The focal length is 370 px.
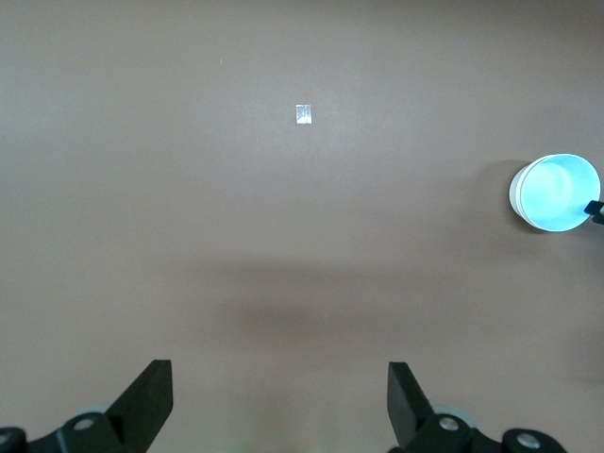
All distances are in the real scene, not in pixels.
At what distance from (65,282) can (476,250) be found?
0.734 m

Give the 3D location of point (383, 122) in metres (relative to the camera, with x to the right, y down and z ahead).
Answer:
(0.130, -0.179, 0.602)

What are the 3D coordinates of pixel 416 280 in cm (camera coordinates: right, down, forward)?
(19.5, 8.7, 63.7)

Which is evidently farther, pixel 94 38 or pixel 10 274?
pixel 10 274

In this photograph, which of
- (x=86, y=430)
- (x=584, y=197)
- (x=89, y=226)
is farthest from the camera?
(x=89, y=226)

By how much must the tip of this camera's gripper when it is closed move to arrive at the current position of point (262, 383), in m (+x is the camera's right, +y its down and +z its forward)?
(-0.068, 0.221, 0.510)

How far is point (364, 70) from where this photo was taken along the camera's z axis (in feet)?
1.942

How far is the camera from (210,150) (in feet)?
2.031

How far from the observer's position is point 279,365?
26.30 inches

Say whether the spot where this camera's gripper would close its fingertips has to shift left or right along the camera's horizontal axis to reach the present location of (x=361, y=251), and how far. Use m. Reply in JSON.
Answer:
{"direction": "right", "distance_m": 0.109}

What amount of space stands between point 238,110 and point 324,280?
0.324m

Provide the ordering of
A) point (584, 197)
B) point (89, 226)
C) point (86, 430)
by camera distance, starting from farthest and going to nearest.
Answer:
point (89, 226), point (584, 197), point (86, 430)

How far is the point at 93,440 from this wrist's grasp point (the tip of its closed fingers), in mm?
82

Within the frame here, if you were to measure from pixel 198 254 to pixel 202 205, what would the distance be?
0.087 metres

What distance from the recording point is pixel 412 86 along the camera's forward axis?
23.33 inches

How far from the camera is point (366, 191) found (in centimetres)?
61.9

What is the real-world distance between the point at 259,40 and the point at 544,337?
2.321 feet

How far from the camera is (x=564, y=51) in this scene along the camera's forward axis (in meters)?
0.576

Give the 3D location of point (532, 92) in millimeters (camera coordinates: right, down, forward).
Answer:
(369, -224, 587)

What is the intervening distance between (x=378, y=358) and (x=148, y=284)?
43.6 centimetres

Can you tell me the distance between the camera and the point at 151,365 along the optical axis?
13.7 centimetres

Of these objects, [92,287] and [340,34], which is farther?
[92,287]

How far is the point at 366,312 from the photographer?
2.126 feet

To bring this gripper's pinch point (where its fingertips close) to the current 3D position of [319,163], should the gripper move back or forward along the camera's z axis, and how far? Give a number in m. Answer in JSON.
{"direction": "forward", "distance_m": 0.451}

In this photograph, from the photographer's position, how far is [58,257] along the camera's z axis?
0.655 meters

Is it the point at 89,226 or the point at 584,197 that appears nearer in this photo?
the point at 584,197

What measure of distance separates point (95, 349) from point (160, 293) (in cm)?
17.2
